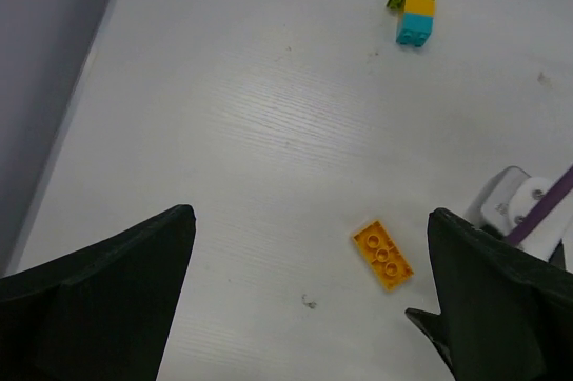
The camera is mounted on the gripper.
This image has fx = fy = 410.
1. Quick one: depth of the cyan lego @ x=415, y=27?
42.6 cm
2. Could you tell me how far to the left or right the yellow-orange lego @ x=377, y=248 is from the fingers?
right: 5.8 cm
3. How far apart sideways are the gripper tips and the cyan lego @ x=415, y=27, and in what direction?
right: 9.9 cm
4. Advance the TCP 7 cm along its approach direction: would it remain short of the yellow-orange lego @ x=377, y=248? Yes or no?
yes
